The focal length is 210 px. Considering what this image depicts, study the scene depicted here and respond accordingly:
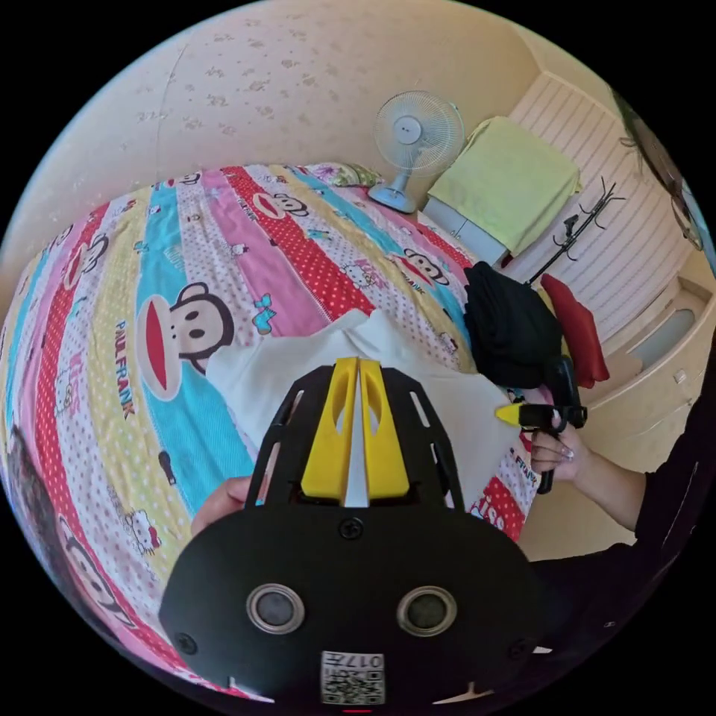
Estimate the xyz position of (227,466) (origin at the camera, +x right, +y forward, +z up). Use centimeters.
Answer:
(-17.5, 22.7, -13.2)

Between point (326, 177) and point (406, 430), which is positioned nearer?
point (406, 430)

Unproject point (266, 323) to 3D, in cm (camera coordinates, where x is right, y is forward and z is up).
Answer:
(-17.1, 35.7, 7.8)

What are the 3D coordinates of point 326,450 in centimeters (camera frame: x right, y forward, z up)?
(-1.3, 7.4, -3.1)

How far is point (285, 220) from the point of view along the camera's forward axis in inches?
21.77

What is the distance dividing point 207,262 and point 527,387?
0.917 metres

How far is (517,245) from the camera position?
1389 millimetres

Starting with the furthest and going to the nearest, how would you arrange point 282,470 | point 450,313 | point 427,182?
point 427,182 > point 450,313 > point 282,470

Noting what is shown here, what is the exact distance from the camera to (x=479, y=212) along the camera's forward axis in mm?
1395

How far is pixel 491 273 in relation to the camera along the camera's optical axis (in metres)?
0.466

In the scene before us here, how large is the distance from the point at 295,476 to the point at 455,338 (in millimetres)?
568

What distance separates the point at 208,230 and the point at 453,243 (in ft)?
3.452

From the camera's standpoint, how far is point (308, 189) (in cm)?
72.2

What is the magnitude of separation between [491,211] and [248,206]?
188.9 centimetres

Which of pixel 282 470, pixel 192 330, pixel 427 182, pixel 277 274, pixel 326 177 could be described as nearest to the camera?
pixel 282 470

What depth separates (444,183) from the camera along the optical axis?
4.733 ft

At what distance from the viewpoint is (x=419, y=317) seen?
1.700ft

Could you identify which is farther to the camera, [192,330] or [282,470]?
[192,330]

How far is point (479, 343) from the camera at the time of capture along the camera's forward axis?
1.725 ft

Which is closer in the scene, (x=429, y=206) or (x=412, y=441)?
(x=412, y=441)

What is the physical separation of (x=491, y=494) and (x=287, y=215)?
3.099ft

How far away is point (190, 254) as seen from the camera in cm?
36.6

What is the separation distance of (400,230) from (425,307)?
1.554ft
